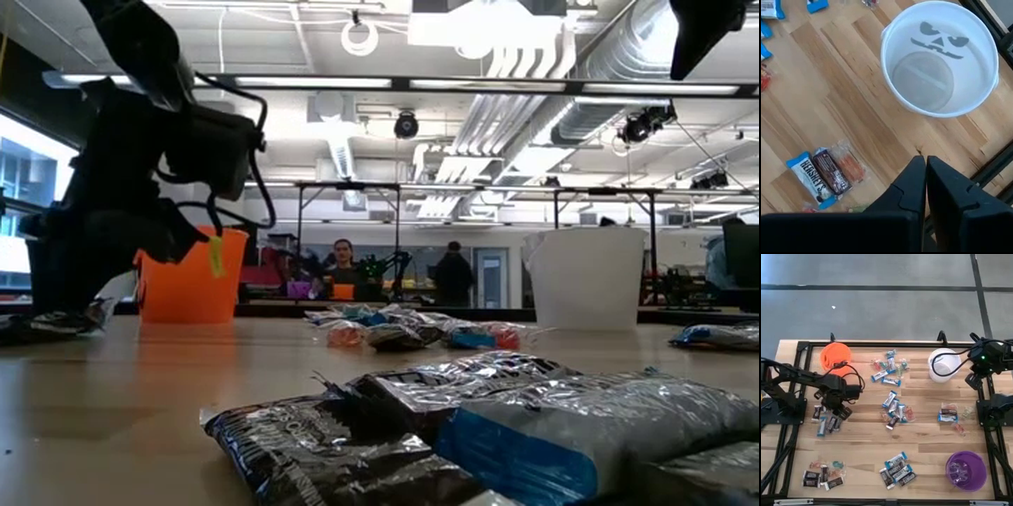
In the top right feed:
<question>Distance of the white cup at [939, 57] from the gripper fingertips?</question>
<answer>approx 12.4 inches</answer>
